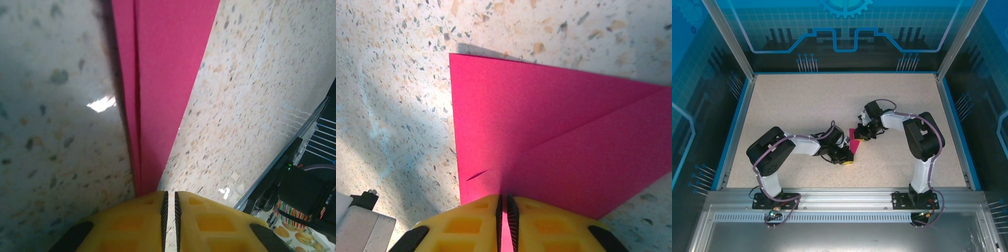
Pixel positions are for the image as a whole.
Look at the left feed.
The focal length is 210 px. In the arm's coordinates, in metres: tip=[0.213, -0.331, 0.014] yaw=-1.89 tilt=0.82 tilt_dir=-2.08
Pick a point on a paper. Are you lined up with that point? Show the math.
Paper: at (163, 74)
Spot straight below the gripper: (162, 193)
Gap right in the image ~ 0.002 m
Gap up in the image ~ 0.058 m
Image right, in the arm's axes = (cos(yaw), sin(yaw)) = (cos(-1.89), sin(-1.89)) = (-0.314, -0.949)
Image up, in the arm's axes = (-sin(yaw), cos(yaw)) = (0.949, -0.314)
Move = gap right * image right + gap up * image up = 0.002 * (-0.314, -0.949) + 0.058 * (0.949, -0.314) = (0.054, -0.020) m
New position = tip + move = (0.213, -0.331) + (0.054, -0.020) = (0.267, -0.351) m
Length of the move = sqrt(0.054**2 + (-0.020)**2) = 0.058 m
Lined up (within 0.02 m)? 0.058 >= 0.02, so no
